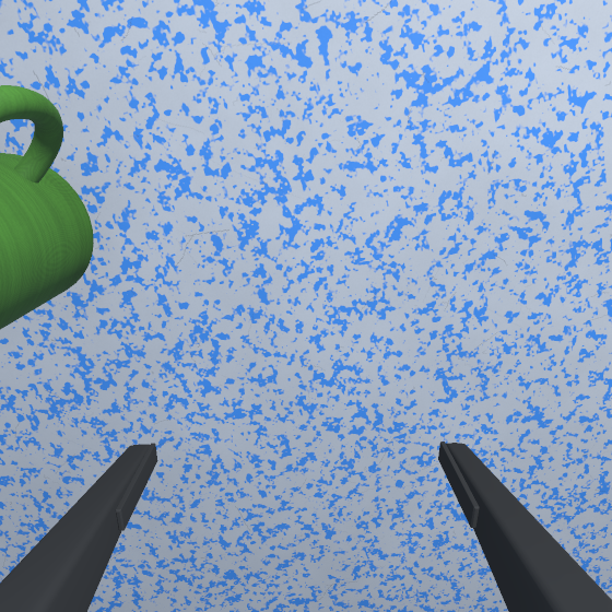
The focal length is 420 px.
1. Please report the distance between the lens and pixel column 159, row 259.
approximately 21.7 cm
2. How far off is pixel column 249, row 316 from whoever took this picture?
approximately 22.9 cm
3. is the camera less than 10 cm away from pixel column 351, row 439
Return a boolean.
false
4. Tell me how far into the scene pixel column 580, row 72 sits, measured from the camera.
approximately 19.7 cm
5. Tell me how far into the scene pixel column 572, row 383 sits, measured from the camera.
approximately 25.2 cm
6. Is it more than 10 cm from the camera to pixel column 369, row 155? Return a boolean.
true
